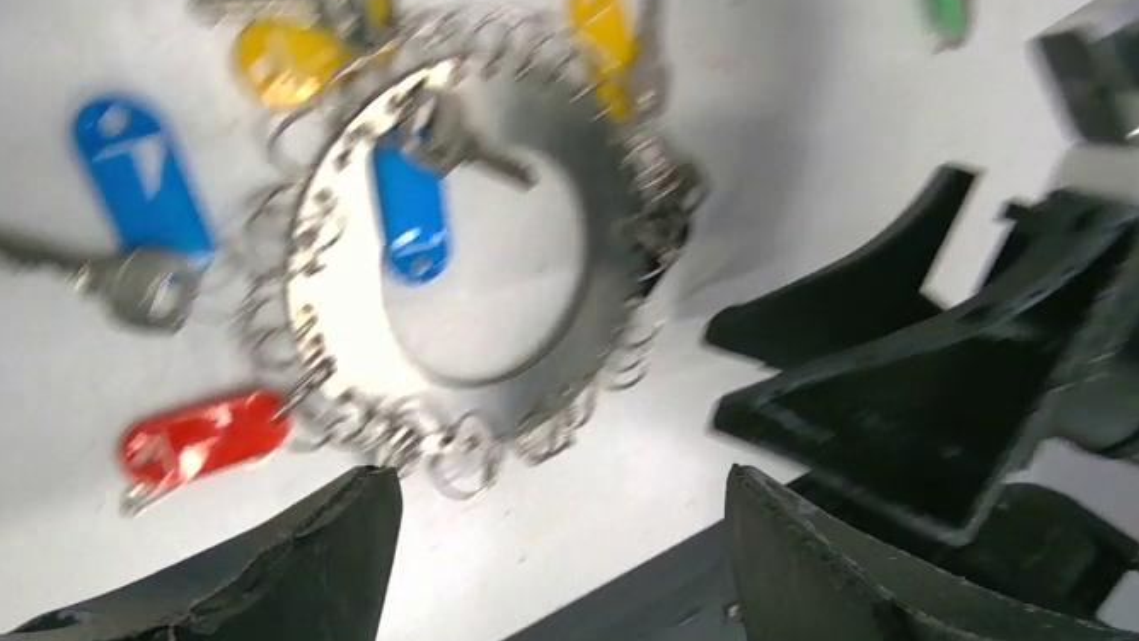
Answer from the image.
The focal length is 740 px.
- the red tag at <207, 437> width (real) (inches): 0.8
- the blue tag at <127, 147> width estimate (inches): 0.8
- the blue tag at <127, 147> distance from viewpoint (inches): 7.3
